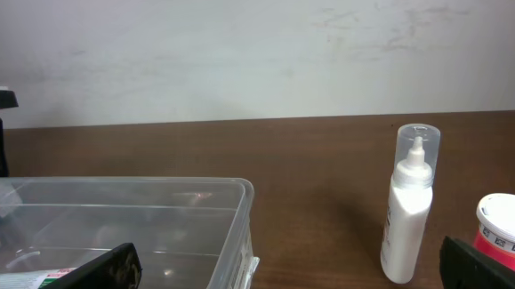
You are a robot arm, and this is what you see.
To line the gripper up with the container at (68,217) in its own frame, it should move 24 centimetres left and 13 centimetres down.
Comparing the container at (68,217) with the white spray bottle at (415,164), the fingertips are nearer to the white spray bottle.
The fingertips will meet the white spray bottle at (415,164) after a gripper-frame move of 10 centimetres right, 3 centimetres down and 12 centimetres forward.
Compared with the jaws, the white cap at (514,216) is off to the right.
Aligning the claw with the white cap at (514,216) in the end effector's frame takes 15 centimetres right and 4 centimetres down.
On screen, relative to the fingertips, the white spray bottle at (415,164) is higher.
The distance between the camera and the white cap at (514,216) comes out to 19 centimetres.
